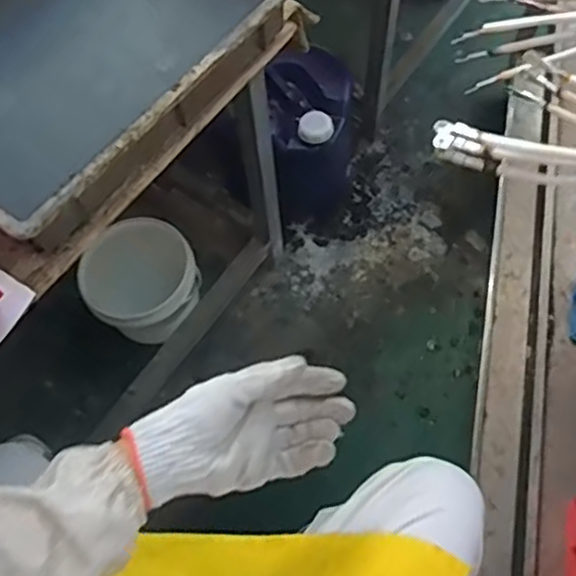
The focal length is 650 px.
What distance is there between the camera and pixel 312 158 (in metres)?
1.680

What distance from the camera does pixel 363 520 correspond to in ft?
2.293

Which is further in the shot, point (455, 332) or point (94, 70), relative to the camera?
point (455, 332)

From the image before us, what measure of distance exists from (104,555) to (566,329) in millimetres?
689

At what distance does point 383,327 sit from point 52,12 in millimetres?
1022

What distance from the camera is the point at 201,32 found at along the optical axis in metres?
0.760

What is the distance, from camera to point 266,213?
1.322 m

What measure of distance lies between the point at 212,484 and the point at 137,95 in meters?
0.437

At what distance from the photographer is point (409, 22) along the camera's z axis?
196.4 centimetres

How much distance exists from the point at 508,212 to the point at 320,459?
41.18 inches

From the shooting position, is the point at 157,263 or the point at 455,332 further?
the point at 455,332

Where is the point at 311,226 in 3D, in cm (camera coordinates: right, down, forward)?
(6.4, -16.5, 163.3)

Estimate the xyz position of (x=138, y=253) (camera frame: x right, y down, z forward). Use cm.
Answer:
(-29.4, -7.9, 135.1)

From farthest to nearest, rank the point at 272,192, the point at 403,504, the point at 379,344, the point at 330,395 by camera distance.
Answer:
the point at 379,344
the point at 272,192
the point at 403,504
the point at 330,395

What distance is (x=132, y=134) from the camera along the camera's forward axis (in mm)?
691

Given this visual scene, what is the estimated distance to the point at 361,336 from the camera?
1548mm

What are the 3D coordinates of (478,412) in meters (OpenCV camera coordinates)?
(0.380, 0.236, 1.300)

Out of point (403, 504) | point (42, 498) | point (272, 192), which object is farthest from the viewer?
point (272, 192)

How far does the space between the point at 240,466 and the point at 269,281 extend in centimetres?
102.1

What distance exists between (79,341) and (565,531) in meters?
1.075

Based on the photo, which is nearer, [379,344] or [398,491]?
[398,491]

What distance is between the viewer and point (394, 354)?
1.537 m

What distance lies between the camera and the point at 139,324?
4.467 feet
